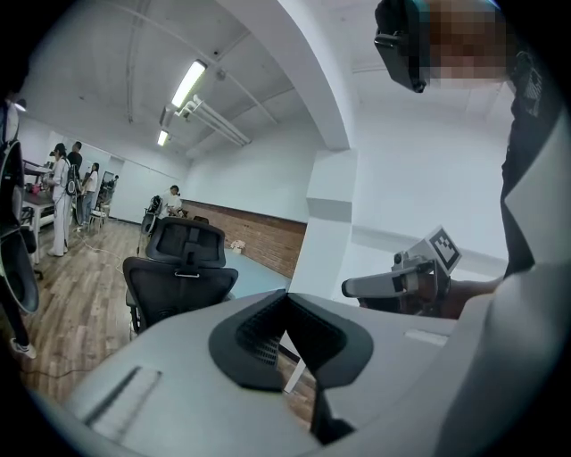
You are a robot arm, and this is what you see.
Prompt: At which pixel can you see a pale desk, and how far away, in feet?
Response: <254, 272>, 5 feet

